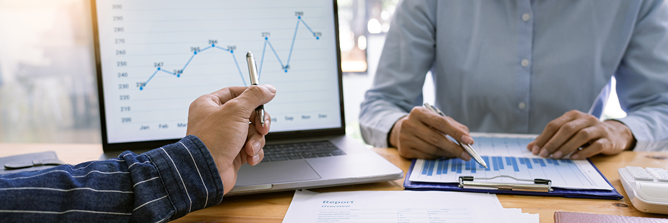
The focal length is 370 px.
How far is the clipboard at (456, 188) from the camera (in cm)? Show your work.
Endpoints: (404, 179), (616, 191)
Real size ≈ 31.4 cm
Apparent size = √((616 − 404)² + (191 − 179)²) = 212 px
Depth = focal length × real size / apparent size = 370 × 31.4 / 212 = 54.8 cm
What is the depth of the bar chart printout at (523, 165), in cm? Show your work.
Endpoints: (408, 178), (612, 189)
Real size ≈ 35.4 cm
Apparent size = √((612 − 408)² + (189 − 178)²) = 204 px
Depth = focal length × real size / apparent size = 370 × 35.4 / 204 = 64.2 cm
